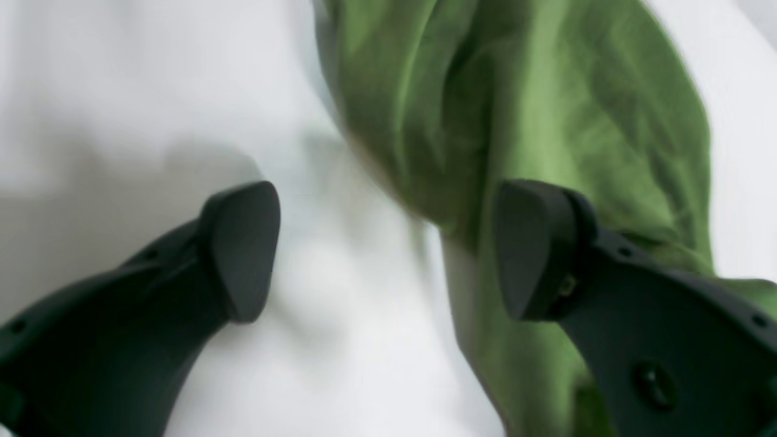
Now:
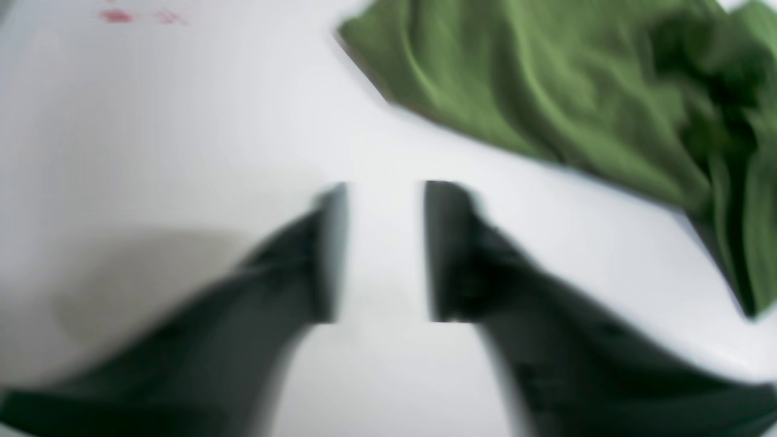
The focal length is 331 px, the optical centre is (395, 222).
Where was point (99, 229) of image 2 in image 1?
out of view
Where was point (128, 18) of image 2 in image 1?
out of view
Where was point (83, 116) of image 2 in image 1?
out of view
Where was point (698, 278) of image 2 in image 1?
out of view
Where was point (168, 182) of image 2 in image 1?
out of view
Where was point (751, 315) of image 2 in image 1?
out of view
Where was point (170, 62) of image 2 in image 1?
out of view
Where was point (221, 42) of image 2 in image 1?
out of view
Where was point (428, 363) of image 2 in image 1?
out of view
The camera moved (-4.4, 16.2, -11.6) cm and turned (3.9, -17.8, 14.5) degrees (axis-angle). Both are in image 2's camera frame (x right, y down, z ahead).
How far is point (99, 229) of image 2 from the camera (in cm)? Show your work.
In image 1: out of view, so can't triangulate
Depth ≈ 23.2 cm
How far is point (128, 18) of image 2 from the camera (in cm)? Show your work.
In image 1: out of view, so can't triangulate
Depth ≈ 27.9 cm
